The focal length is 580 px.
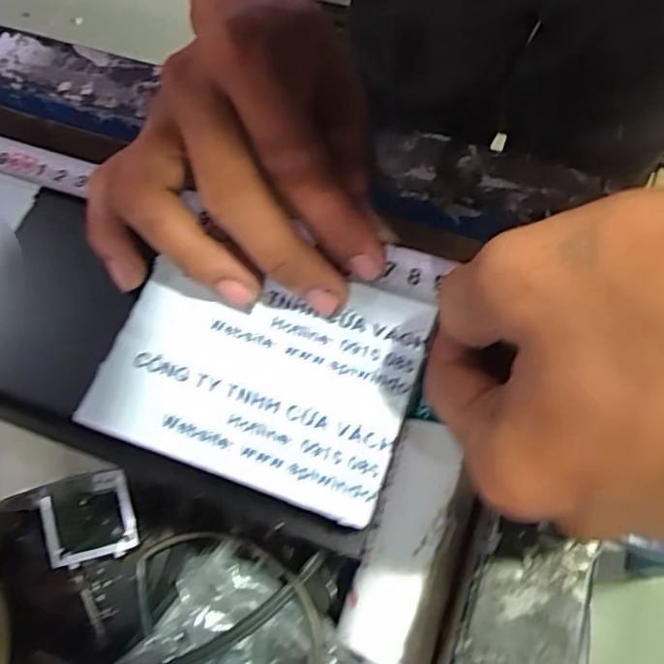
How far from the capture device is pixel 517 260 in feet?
0.450

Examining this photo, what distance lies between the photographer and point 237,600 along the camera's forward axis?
11.79 inches

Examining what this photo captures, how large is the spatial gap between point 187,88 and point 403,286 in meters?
0.107

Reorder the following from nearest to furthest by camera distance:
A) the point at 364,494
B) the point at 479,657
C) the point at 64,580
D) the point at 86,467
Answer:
the point at 364,494, the point at 479,657, the point at 86,467, the point at 64,580

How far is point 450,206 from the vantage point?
300 mm

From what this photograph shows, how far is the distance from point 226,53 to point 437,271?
0.356 ft

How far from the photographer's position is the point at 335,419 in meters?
0.205

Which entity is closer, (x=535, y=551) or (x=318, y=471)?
(x=318, y=471)

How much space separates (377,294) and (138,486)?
7.19 inches

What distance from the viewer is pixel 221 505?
334 millimetres

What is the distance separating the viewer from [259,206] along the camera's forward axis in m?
0.197

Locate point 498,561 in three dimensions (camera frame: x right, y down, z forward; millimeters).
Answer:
(66, 92, 231)

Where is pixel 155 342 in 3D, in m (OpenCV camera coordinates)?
(-0.068, 0.004, 0.221)

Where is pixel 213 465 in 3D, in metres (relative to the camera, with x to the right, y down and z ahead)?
(-0.041, 0.046, 0.201)

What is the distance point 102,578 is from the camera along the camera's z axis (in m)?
0.336

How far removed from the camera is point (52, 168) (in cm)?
25.3

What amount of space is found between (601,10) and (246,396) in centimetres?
37.6

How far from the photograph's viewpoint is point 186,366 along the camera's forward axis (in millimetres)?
216

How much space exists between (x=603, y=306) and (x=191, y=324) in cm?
15.1

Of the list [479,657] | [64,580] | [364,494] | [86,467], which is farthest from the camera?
[64,580]

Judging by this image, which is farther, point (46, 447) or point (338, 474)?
point (46, 447)

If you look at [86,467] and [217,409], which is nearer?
[217,409]

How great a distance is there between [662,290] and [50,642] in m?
0.347
